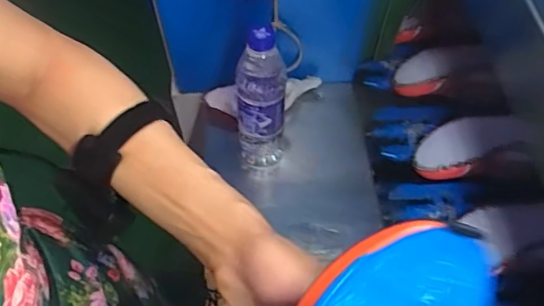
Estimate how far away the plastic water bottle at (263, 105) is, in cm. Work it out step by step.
Endpoints: (260, 26), (260, 168)
Real size ≈ 18.1 cm
Size in the image = 168 − 26 = 142 px
Focal length ≈ 510 px
Depth = focal length × real size / size in the image = 510 × 18.1 / 142 = 65.0 cm
